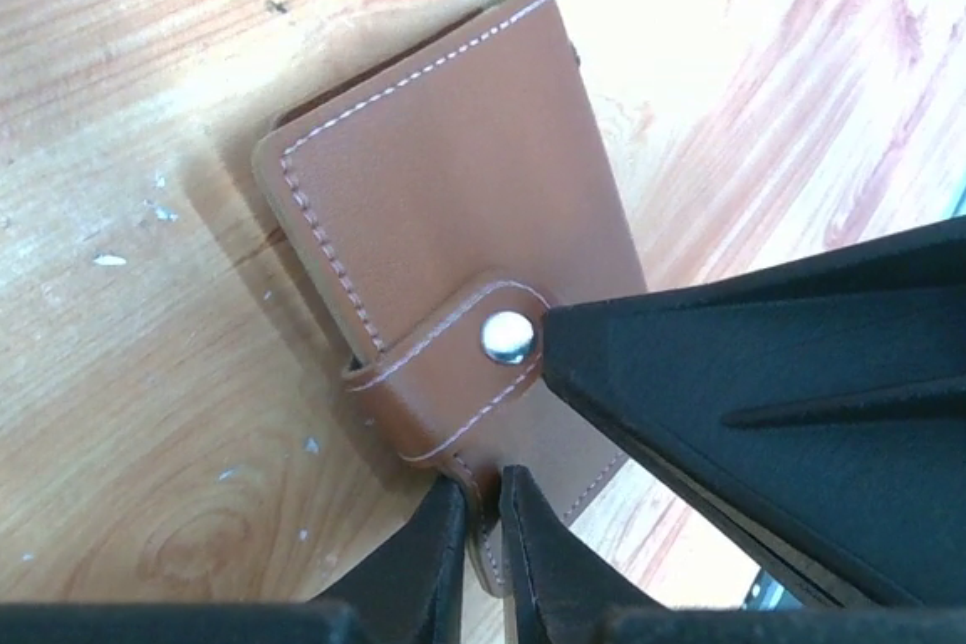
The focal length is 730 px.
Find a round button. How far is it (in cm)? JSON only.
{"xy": [507, 334], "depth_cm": 13.8}
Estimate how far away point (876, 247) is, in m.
0.105
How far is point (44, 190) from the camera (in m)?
0.098
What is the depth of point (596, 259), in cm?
16.0
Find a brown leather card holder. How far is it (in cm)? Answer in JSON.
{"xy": [436, 178], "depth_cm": 13.1}
